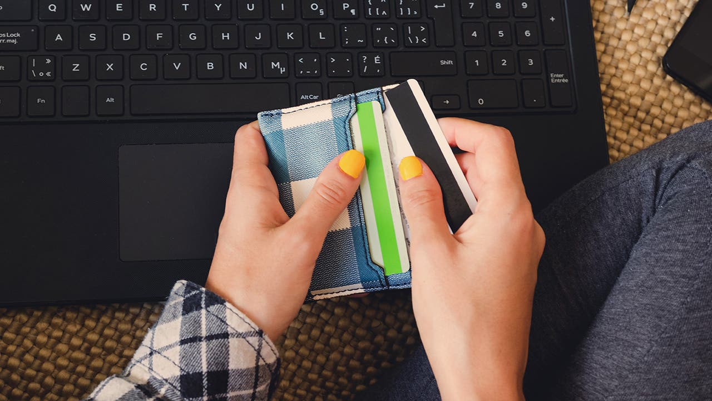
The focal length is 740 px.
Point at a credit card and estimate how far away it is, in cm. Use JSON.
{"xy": [379, 191], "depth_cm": 37.3}
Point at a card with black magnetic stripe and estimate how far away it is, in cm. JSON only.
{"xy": [429, 152], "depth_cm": 37.4}
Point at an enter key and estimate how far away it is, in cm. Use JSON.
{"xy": [559, 78], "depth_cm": 41.4}
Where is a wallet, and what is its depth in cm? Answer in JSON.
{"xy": [354, 225], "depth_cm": 37.4}
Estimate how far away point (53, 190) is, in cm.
39.1
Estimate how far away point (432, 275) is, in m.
0.35
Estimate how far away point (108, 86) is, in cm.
39.6
